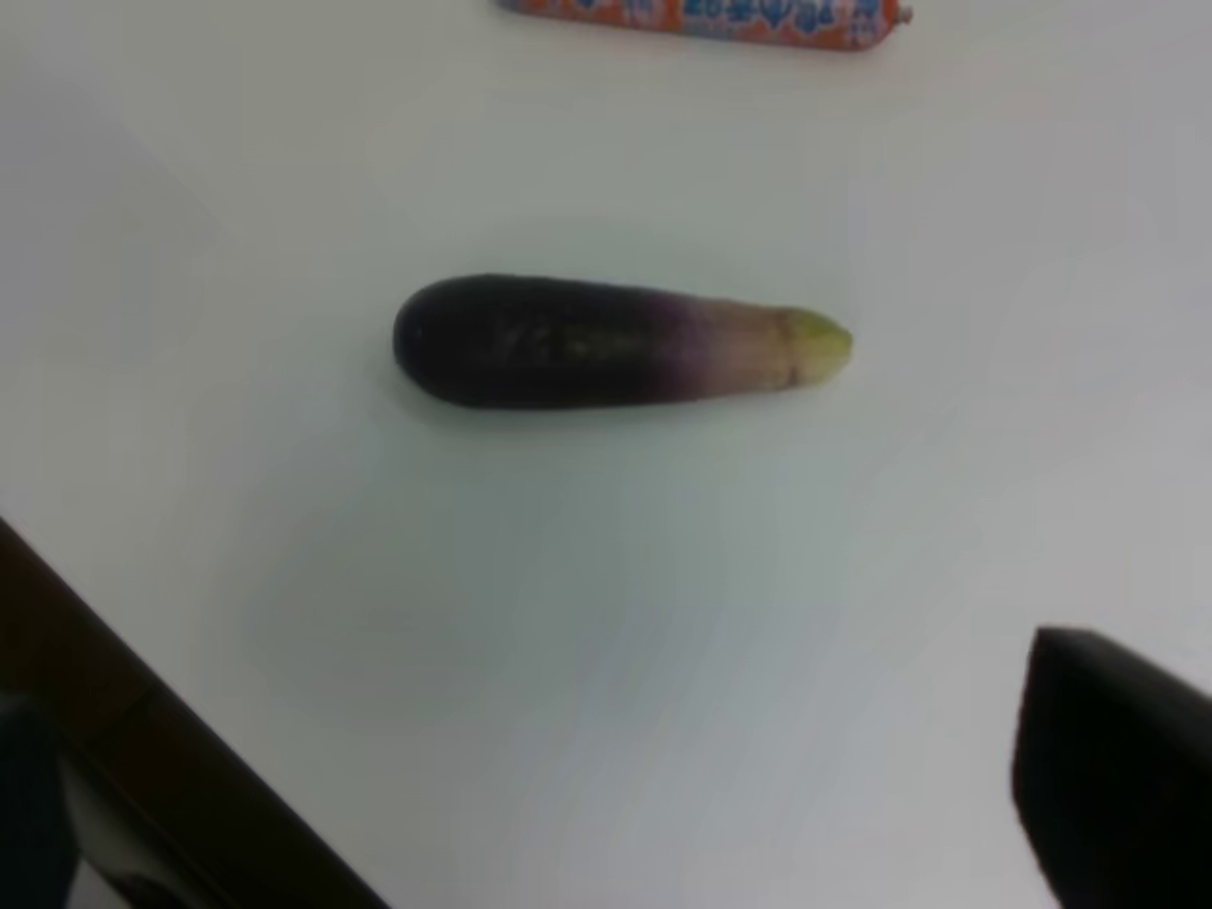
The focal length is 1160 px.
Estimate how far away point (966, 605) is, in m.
0.382
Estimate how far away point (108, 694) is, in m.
0.373
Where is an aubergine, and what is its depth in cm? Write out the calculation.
Position in the image: (495, 341)
Edges: (394, 341), (851, 341)
Span in the image = 851 - 394 = 457 px
Actual span ≈ 15.7 cm
Distance from the camera = focal length × actual span / span in the image = 1160 × 15.7 / 457 = 39.9 cm
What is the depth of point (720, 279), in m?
0.437
